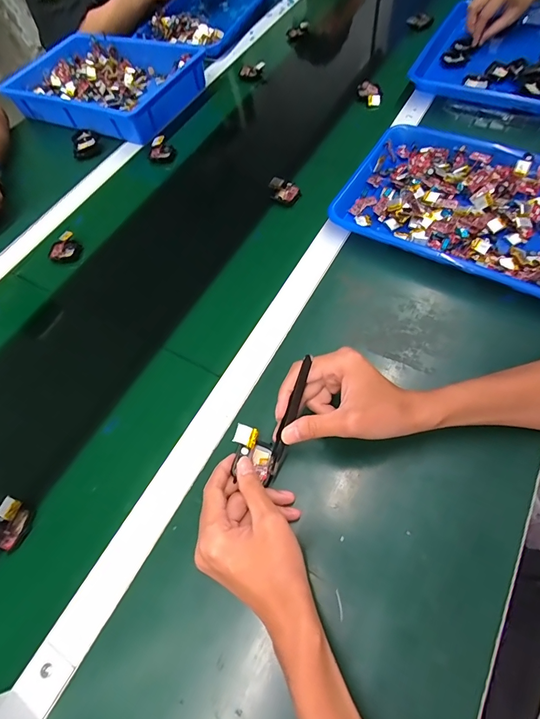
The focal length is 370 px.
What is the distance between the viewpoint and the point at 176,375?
451mm

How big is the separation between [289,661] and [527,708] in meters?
0.259

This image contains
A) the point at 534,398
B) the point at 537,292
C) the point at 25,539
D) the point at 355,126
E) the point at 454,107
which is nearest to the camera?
the point at 534,398

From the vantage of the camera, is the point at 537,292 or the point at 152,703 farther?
the point at 537,292

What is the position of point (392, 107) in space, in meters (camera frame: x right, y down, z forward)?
(0.220, -0.453, 0.666)

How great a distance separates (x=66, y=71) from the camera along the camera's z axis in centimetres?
80.2

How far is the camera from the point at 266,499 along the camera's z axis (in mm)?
324

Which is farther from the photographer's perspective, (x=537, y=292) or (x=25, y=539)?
(x=537, y=292)

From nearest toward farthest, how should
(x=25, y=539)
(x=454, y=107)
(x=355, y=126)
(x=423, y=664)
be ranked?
(x=423, y=664) < (x=25, y=539) < (x=454, y=107) < (x=355, y=126)

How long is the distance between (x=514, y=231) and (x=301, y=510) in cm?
45.0

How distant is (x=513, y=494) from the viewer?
35.9 cm

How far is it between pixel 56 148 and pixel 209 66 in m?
0.377

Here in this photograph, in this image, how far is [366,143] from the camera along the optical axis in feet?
2.364

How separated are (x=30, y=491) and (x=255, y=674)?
2.298ft

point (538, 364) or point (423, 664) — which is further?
point (538, 364)

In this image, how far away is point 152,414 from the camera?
0.440 metres

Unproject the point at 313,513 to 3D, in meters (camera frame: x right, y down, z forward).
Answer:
(0.043, 0.152, 0.365)

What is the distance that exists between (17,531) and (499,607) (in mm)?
467

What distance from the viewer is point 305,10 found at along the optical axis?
1.594 m

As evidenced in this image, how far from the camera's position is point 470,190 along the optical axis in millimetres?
524

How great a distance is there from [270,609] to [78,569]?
0.777ft

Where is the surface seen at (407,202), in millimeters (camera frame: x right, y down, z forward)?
(185, -212, 501)

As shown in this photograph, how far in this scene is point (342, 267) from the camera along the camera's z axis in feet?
1.647
